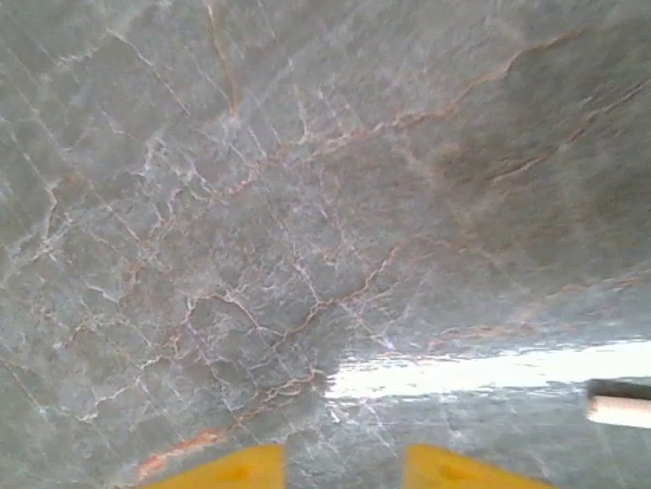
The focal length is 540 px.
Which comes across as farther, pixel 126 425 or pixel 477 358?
pixel 126 425

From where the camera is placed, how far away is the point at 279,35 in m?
0.129

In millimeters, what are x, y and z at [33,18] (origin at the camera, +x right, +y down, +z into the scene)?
(-83, -64, 158)

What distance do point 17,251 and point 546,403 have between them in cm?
18.0

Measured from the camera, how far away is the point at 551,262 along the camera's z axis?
11.9 centimetres

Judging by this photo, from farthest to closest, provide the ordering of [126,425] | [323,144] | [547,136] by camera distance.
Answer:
[126,425]
[323,144]
[547,136]

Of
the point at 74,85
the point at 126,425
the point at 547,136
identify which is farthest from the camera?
the point at 126,425

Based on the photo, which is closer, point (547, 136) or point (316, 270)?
point (547, 136)

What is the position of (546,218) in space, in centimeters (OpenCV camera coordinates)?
(4.8, -0.6, 11.6)

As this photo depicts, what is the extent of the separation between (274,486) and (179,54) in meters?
0.109

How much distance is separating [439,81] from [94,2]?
0.313 feet

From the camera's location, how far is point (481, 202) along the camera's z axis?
0.121 meters

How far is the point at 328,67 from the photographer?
126mm

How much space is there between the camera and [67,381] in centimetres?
20.8

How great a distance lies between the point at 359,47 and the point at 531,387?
3.55 inches

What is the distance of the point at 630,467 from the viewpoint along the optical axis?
0.411 ft

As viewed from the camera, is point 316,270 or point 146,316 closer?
point 316,270

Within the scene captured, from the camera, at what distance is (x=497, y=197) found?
0.391 feet

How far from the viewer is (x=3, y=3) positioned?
16.0 centimetres

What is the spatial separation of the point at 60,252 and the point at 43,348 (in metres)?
0.046

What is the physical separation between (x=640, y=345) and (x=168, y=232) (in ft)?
0.419

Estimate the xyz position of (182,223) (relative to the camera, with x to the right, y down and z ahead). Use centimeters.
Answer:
(-4.2, -0.6, 15.9)

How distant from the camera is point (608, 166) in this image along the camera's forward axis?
108 millimetres
